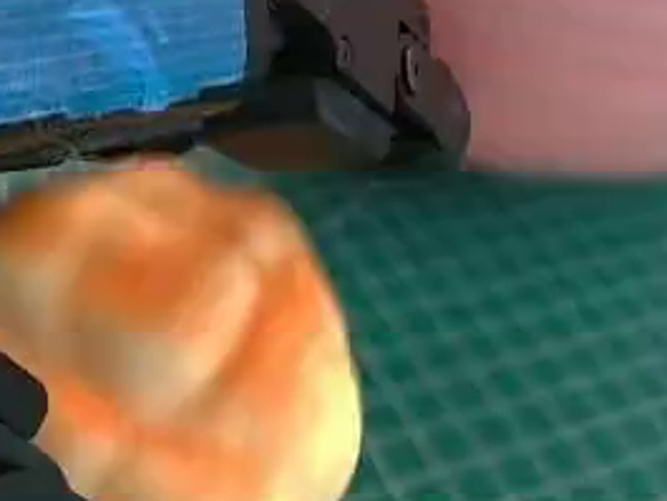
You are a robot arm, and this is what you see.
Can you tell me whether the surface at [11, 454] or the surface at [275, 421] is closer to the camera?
the surface at [11, 454]
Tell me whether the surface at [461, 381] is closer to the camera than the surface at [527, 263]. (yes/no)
yes
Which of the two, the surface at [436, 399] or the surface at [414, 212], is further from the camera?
the surface at [414, 212]
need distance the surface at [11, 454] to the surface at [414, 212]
about 16.0 cm
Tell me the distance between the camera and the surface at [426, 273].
about 22.1 cm
